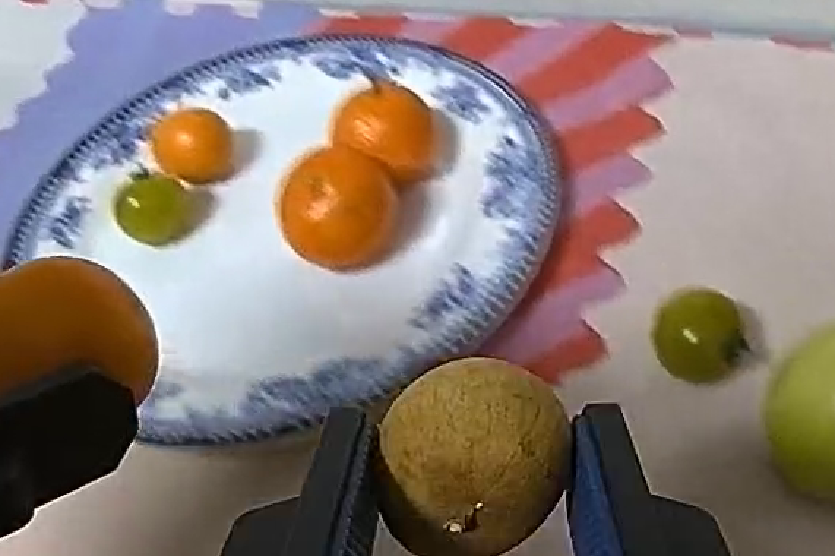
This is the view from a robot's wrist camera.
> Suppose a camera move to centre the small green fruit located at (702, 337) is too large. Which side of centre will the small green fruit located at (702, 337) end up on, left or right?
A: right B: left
B
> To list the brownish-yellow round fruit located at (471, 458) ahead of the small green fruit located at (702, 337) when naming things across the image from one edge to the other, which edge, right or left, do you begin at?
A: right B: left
B
